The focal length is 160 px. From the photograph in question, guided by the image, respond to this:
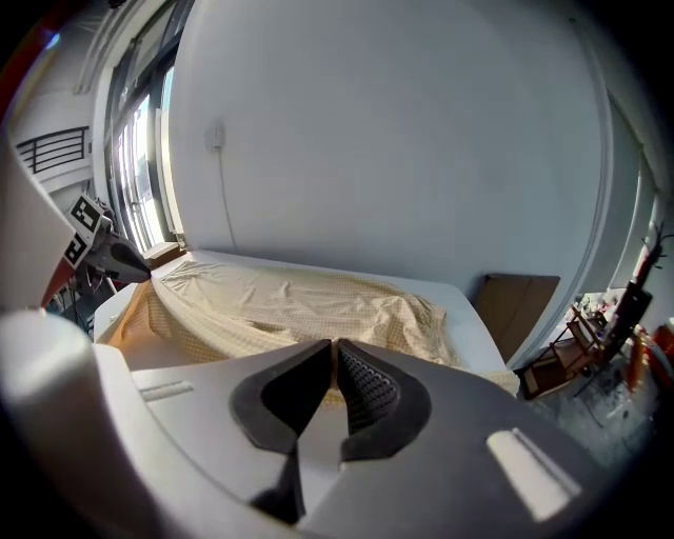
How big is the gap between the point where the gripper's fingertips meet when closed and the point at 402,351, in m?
0.17

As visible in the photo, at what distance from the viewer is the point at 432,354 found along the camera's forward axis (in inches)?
7.21

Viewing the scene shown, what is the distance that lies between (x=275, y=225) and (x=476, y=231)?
2.398ft

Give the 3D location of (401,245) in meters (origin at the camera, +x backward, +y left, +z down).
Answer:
(-0.518, -0.226, -0.066)

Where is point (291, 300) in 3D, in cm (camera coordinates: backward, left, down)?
(-34.1, 9.8, 7.9)

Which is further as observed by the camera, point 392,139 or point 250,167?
point 250,167

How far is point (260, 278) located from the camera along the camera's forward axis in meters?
0.44

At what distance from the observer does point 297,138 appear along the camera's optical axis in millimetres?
423

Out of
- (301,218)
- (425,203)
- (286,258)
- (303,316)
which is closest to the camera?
(303,316)

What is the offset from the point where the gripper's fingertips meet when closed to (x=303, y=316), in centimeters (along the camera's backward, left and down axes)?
(-18.7, 5.4, 4.5)

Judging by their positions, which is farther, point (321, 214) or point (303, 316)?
point (321, 214)

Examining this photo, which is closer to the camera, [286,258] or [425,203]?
[425,203]

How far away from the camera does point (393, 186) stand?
442 mm

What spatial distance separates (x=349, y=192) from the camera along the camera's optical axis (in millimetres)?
474

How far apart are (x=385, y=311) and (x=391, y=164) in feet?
1.36

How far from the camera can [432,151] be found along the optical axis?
37.0 centimetres

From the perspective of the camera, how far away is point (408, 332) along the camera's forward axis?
23.3 cm

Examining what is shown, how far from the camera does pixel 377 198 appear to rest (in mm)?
466

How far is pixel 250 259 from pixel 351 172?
47.4cm

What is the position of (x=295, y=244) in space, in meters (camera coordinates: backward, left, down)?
(-0.592, 0.153, -0.078)

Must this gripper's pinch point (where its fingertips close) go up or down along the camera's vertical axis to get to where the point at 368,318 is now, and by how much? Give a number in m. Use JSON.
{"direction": "down", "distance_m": 0.045}

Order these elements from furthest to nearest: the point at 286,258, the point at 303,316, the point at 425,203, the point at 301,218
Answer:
the point at 286,258 > the point at 301,218 > the point at 425,203 > the point at 303,316

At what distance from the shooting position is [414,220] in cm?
47.4

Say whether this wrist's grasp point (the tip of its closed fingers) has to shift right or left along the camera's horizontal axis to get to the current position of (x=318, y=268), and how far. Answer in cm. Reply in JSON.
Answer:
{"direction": "left", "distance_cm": 4.6}

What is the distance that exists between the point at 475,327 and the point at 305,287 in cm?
38.2

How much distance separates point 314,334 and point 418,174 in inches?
19.99

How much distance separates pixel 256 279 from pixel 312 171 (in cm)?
37.8
